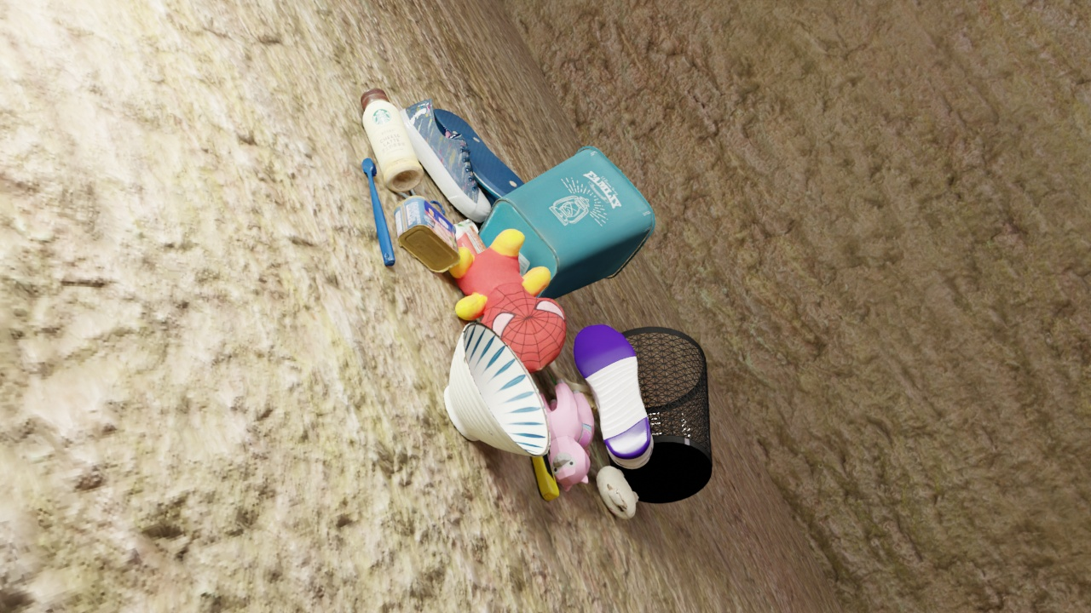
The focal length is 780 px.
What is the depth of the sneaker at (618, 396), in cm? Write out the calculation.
Opposite edges: (591, 325), (643, 466)
Real size across the view ≈ 23.4 cm
Size in pixels = √((643 - 591)² + (466 - 325)²) = 150 px
Distance from the camera = focal length × real size / size in pixels = 780 × 23.4 / 150 = 121.7 cm
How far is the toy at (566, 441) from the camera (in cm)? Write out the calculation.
Opposite edges: (561, 381), (569, 489)
Real size across the view ≈ 15.6 cm
Size in pixels = √((569 - 561)² + (489 - 381)²) = 108 px
Distance from the camera = focal length × real size / size in pixels = 780 × 15.6 / 108 = 112.7 cm
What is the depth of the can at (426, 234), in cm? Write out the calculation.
Opposite edges: (401, 201), (452, 266)
Real size across the view ≈ 11.3 cm
Size in pixels = √((452 - 401)² + (266 - 201)²) = 83 px
Distance from the camera = focal length × real size / size in pixels = 780 × 11.3 / 83 = 106.2 cm
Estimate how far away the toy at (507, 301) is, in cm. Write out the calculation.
Opposite edges: (521, 232), (522, 363)
Real size across the view ≈ 18.7 cm
Size in pixels = √((522 - 521)² + (363 - 232)²) = 131 px
Distance from the camera = focal length × real size / size in pixels = 780 × 18.7 / 131 = 111.3 cm
